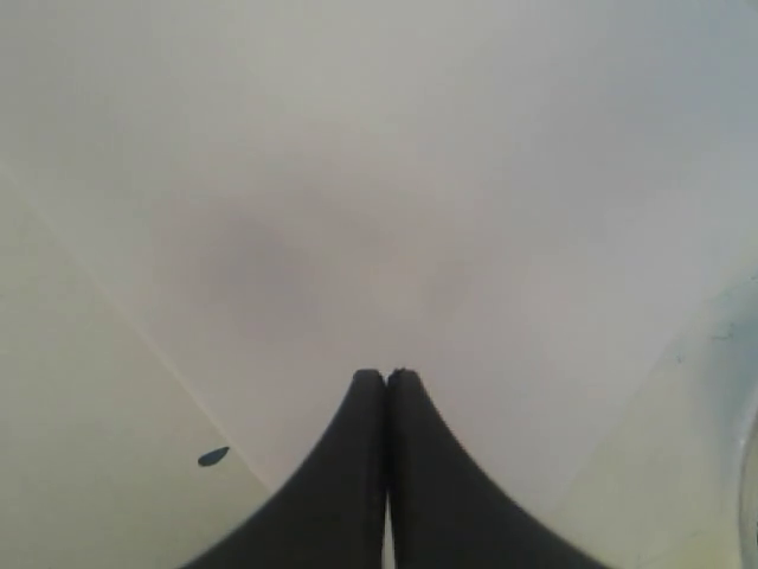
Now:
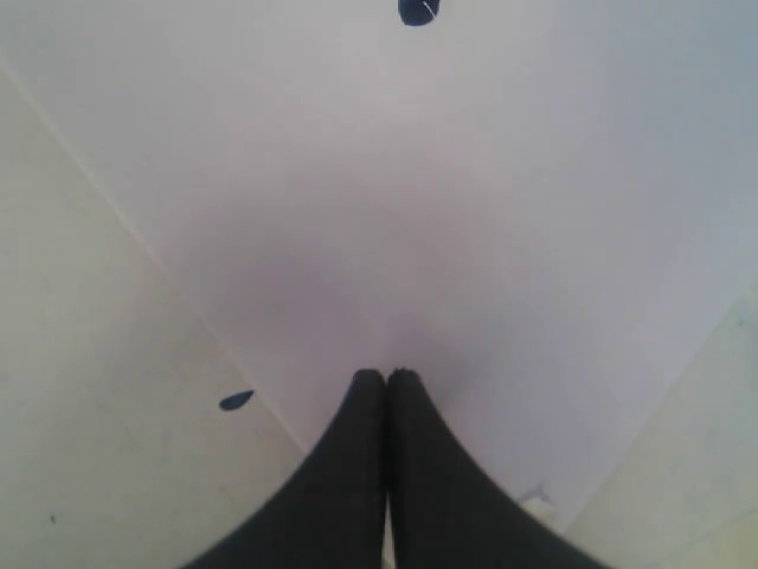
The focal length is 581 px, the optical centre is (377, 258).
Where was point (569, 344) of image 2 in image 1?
[517, 389]
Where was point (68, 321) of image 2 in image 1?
[59, 392]
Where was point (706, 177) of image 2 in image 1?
[641, 227]
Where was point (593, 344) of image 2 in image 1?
[540, 387]
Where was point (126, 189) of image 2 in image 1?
[110, 268]
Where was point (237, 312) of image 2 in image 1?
[212, 375]
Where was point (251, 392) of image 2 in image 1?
[227, 448]
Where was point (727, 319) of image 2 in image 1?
[664, 358]
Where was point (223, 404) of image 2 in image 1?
[201, 461]
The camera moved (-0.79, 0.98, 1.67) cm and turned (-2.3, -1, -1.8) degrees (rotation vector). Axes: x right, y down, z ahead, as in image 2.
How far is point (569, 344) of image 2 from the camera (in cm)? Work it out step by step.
In image 1: (517, 389)
Lens distortion: small
Corrected for the turn = (517, 389) rotated by (2.3, 1, 1.8) degrees = (523, 370)
Parallax in x = 523 - 569 = -46 px
Pixels from centre = 523 - 377 = 146 px
Depth = (focal length · move right - pixels from centre · move ahead) / parallax = (581 · (-0.79) - 146 · 1.67) / (-46) = (-458.99 - 243.82) / (-46) = -702.81 / (-46) = 15.3 cm
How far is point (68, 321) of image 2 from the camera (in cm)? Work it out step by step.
In image 1: (59, 392)
Lens distortion: small
Corrected for the turn = (59, 392) rotated by (2.3, 1, 1.8) degrees = (71, 357)
Parallax in y = 357 - 321 = 36 px
Pixels from centre = 357 - 258 = 99 px
Depth = (focal length · move down - pixels from centre · move ahead) / parallax = (581 · 0.98 - 99 · 1.67) / 36 = (569.38 - 165.33) / 36 = 404.05 / 36 = 11.2 cm
